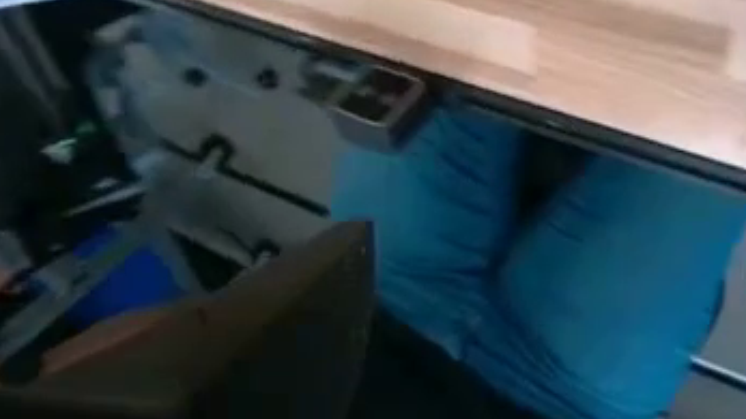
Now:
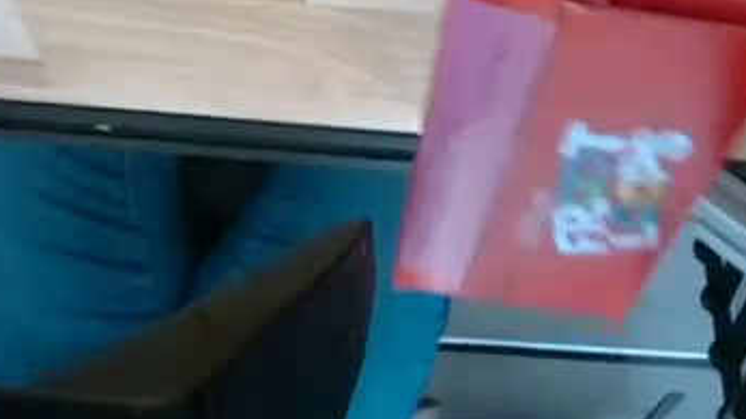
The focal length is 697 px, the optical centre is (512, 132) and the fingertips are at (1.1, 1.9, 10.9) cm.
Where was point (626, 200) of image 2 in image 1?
out of view
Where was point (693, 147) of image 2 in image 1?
out of view
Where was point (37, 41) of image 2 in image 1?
[537, 64]
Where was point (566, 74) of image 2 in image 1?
out of view
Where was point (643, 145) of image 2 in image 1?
out of view
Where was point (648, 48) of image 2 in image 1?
out of view
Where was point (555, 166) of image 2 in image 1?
out of view
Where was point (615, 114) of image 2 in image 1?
out of view
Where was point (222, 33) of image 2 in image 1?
[657, 82]
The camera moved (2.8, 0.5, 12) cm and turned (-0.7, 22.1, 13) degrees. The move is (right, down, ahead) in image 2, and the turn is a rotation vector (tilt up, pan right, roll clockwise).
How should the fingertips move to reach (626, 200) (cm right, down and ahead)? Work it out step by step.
Same point in image 1: out of view, so can't triangulate
Depth by eye ≈ 10.8 cm
Right of the camera = (x − centre x) × depth ÷ focal length = (626 − 512) × 10.8 ÷ 697 = 1.8 cm
Down from the camera = (y − centre y) × depth ÷ focal length = (200 − 132) × 10.8 ÷ 697 = 1.1 cm
Offset = (right, down, depth) − fingertips = (1.8, 1.1, 10.8) − (1.1, 1.9, 10.9) = (0.7, -0.8, -0.1) cm
Between the fingers? yes
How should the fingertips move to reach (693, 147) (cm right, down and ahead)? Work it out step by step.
Same point in image 1: out of view, so can't triangulate
Depth by eye ≈ 10.1 cm
Right of the camera = (x − centre x) × depth ÷ focal length = (693 − 512) × 10.1 ÷ 697 = 2.6 cm
Down from the camera = (y − centre y) × depth ÷ focal length = (147 − 132) × 10.1 ÷ 697 = 0.2 cm
Offset = (right, down, depth) − fingertips = (2.6, 0.2, 10.1) − (1.1, 1.9, 10.9) = (1.5, -1.7, -0.8) cm
Between the fingers? no
